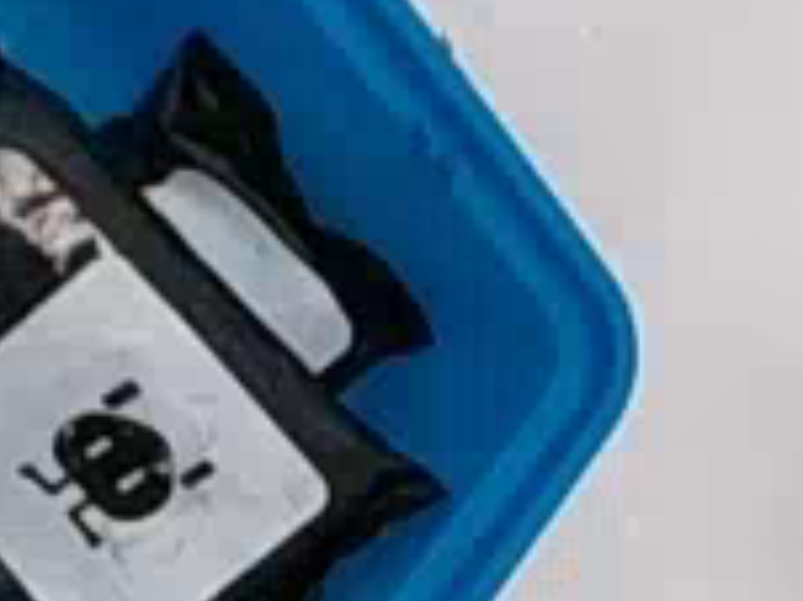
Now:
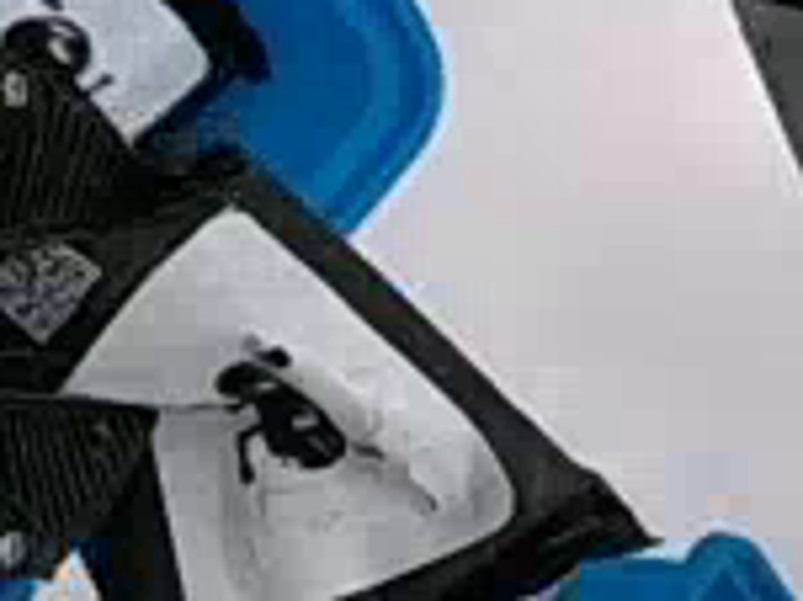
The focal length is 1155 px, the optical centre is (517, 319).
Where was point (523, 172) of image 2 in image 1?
[739, 408]
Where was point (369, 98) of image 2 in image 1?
[553, 365]
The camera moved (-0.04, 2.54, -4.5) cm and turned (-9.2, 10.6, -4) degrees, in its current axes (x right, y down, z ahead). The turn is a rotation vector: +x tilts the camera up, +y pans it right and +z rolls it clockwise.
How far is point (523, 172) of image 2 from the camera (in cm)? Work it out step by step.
Match in image 1: (739, 408)
Lens distortion: small
With the camera's turn undone = (739, 408) rotated by (9.2, -10.6, 4) degrees = (522, 229)
Disparity in y = 229 - 172 = 57 px
Pixels from centre = 229 - 319 = -90 px
Depth = (focal length * move down - pixels from centre * move ahead) / disparity = (1155 * 2.54 - (-90) * (-4.5)) / 57 = (2933.7 - 405) / 57 = 2528.7 / 57 = 44.4 cm
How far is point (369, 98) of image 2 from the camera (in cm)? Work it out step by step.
Match in image 1: (553, 365)
Lens distortion: small
With the camera's turn undone = (553, 365) rotated by (9.2, -10.6, 4) degrees = (340, 173)
Disparity in y = 173 - 98 = 75 px
Pixels from centre = 173 - 319 = -146 px
Depth = (focal length * move down - pixels from centre * move ahead) / disparity = (1155 * 2.54 - (-146) * (-4.5)) / 75 = (2933.7 - 657) / 75 = 2276.7 / 75 = 30.4 cm
